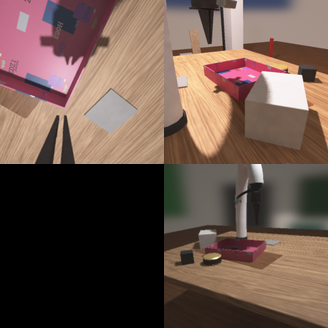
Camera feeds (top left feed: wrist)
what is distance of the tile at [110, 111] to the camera About 318mm
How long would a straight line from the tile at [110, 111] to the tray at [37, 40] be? About 271mm
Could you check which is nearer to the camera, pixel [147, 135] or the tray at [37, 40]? The tray at [37, 40]
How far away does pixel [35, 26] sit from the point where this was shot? About 222mm
